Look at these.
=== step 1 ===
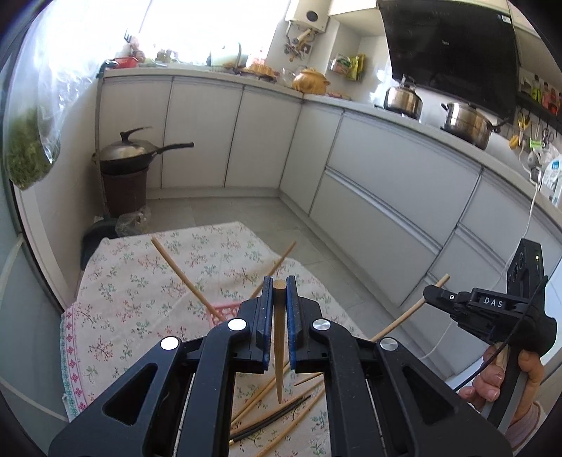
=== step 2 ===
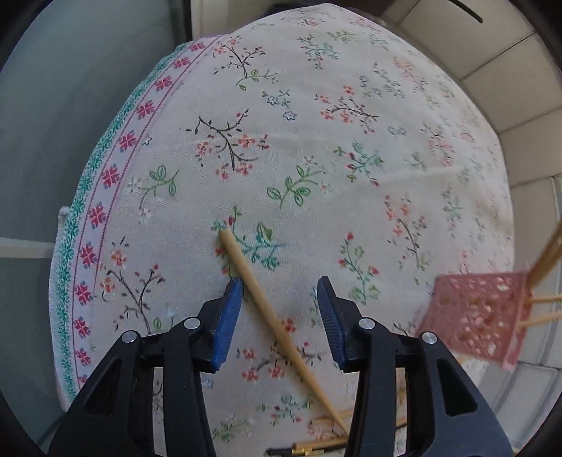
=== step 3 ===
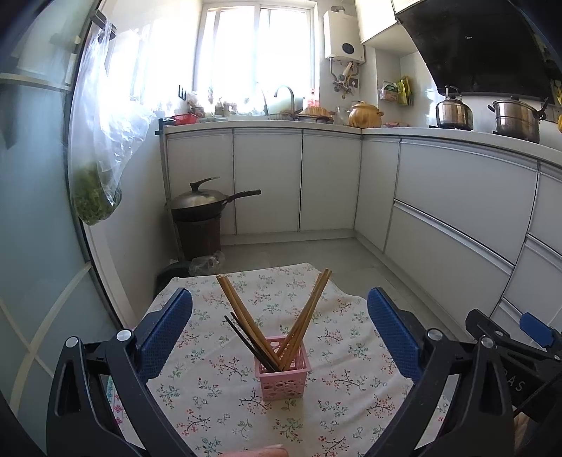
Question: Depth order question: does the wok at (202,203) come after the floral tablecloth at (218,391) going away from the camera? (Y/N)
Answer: Y.

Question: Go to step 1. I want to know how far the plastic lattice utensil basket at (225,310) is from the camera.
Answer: Roughly 322 mm from the viewpoint.

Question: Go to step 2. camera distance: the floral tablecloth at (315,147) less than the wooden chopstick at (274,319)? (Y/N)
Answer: N.

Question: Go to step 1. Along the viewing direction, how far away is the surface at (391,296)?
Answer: Close to 816 mm.

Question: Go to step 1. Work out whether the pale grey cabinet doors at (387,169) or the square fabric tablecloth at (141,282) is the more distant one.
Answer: My answer is the pale grey cabinet doors.

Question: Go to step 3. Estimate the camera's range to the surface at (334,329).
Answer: The depth is 447 mm.

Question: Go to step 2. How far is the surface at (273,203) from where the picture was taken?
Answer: Somewhere near 143 mm.

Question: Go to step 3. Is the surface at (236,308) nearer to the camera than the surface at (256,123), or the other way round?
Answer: The nearer one is the surface at (236,308).

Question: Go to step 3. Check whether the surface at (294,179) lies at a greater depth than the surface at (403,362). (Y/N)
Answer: Y.

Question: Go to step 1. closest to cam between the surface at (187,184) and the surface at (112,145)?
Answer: The surface at (112,145).

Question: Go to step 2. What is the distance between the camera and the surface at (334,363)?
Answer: It's about 141 mm away.

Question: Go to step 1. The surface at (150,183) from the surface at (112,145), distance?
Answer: Straight line: 410 mm.

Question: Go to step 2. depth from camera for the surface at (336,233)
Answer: Roughly 150 mm.

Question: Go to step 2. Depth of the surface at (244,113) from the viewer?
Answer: Around 144 mm.

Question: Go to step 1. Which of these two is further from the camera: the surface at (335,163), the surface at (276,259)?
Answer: It's the surface at (335,163).

